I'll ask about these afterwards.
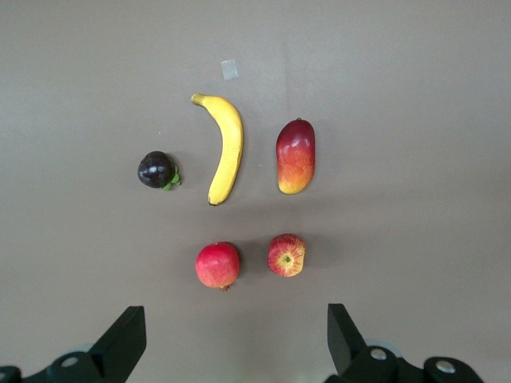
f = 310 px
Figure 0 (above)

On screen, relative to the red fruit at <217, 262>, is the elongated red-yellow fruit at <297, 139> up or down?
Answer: up
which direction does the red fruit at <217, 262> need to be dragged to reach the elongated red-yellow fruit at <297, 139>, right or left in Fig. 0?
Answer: right
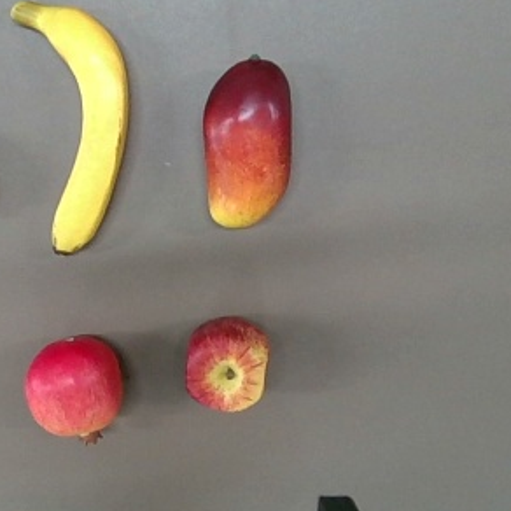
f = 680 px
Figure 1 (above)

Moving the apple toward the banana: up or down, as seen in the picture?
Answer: up
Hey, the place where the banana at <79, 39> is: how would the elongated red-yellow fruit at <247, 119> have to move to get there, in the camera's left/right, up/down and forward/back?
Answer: left 11.8 centimetres; up 6.2 centimetres; forward 2.2 centimetres
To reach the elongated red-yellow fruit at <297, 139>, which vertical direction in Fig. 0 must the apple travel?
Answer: up
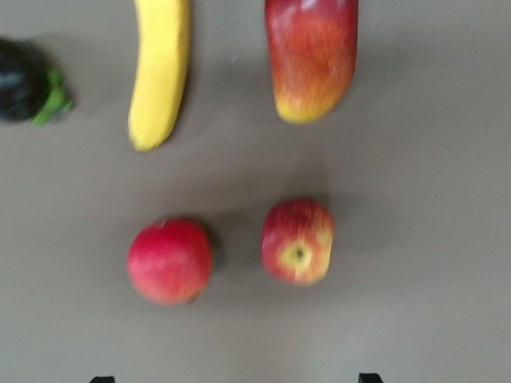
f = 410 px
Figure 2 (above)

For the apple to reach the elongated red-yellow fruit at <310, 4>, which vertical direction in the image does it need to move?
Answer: up
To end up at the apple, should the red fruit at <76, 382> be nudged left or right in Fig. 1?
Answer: right
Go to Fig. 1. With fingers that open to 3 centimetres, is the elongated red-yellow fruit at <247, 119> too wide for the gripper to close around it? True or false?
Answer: true
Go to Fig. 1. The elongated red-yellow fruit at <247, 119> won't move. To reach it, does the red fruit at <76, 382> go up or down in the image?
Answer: up
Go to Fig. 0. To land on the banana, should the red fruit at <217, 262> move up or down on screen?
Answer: up
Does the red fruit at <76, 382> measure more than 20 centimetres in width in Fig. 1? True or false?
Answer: false
